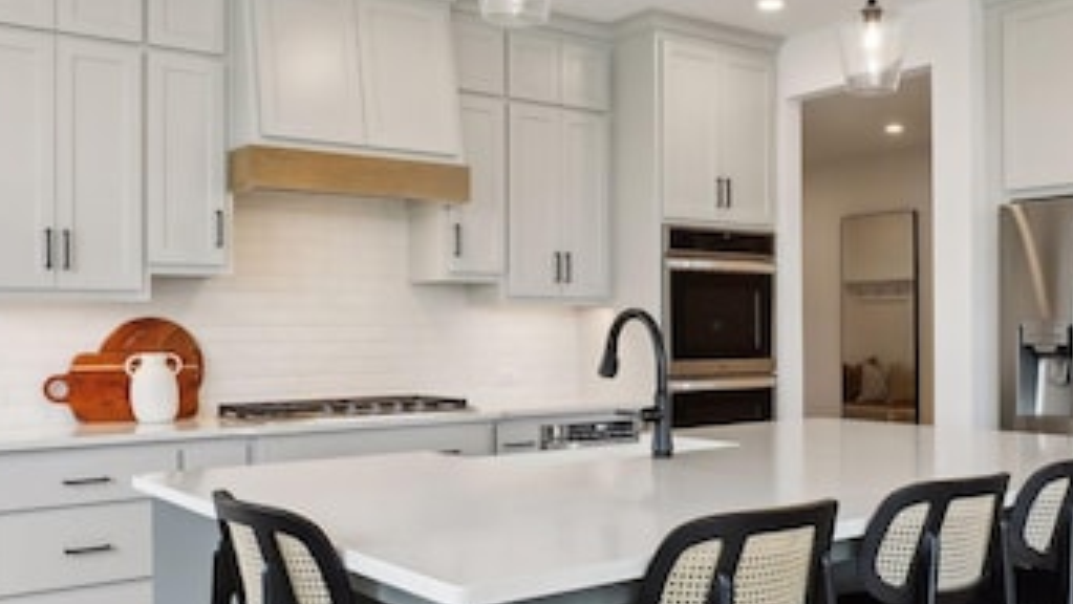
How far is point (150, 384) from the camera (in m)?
4.24
